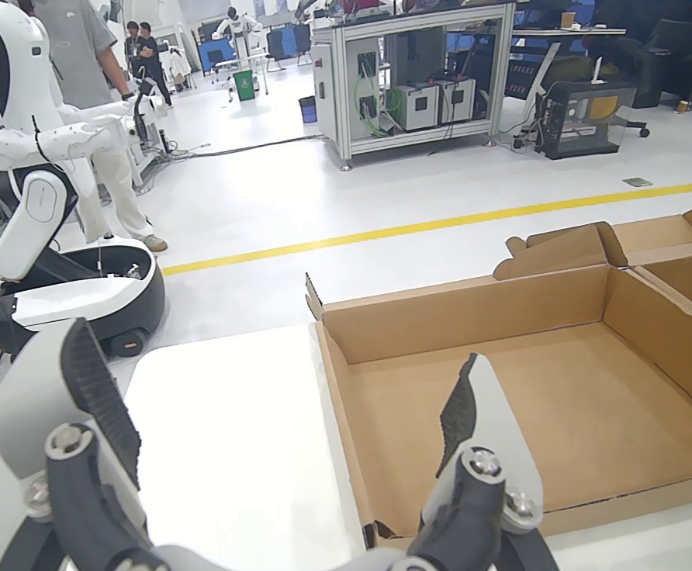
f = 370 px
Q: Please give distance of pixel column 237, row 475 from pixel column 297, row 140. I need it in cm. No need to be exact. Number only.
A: 387
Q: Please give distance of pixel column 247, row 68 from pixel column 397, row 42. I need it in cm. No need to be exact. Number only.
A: 406
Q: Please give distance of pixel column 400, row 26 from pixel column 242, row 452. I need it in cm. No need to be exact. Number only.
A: 306
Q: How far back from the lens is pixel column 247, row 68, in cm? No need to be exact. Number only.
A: 615
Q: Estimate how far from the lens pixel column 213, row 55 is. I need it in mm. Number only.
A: 6147
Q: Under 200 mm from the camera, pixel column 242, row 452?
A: No
